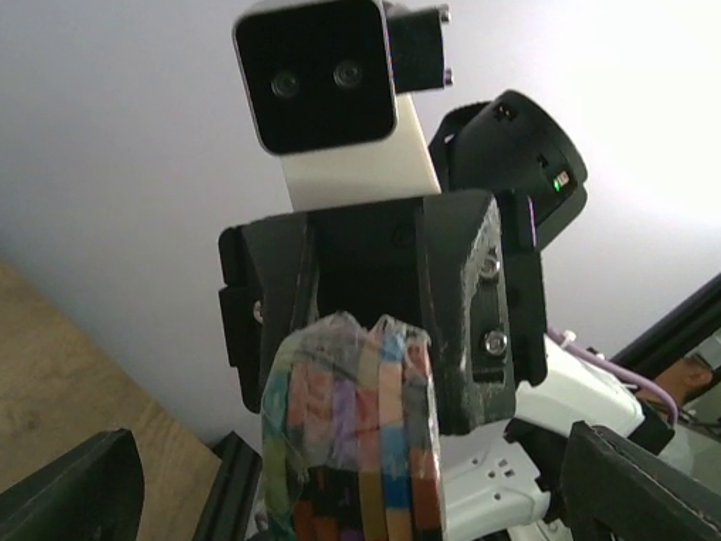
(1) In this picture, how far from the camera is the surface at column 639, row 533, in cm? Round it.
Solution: about 7 cm
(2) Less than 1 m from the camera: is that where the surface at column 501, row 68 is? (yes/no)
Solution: yes
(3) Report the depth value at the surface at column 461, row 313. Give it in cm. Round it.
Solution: about 11 cm
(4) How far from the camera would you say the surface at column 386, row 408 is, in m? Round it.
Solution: about 0.08 m
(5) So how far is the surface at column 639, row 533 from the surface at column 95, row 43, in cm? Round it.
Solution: about 71 cm
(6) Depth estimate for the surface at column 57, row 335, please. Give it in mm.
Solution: about 616 mm
